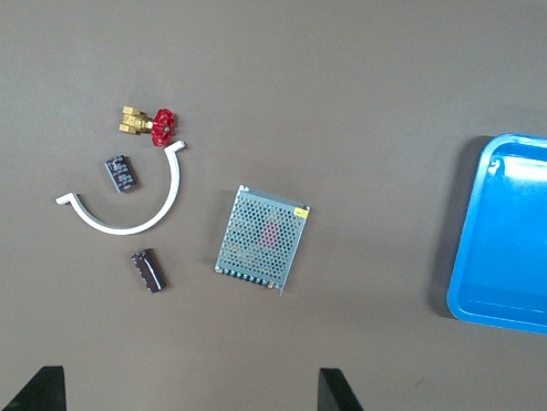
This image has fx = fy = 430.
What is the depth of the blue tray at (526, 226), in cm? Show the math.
True size ≈ 26.2 cm
Edge pixels: (506, 327), (535, 138)
Size in the image = √((535 − 506)² + (327 − 138)²) = 191 px
Distance = focal length × true size / size in the image = 430 × 26.2 / 191 = 59.0 cm
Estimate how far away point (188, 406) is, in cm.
66.9
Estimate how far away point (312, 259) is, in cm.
62.9
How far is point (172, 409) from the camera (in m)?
0.671
